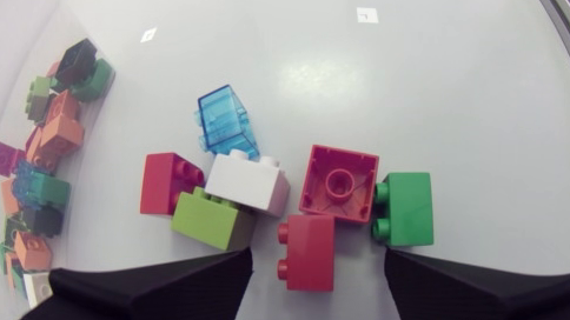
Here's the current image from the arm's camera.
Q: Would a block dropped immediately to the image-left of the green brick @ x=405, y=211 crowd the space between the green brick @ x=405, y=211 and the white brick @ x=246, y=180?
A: yes
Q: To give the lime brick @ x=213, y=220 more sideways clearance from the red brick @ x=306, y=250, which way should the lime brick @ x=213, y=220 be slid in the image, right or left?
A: left
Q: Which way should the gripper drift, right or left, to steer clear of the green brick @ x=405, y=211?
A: left
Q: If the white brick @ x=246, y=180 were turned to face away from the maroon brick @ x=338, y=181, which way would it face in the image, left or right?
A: left
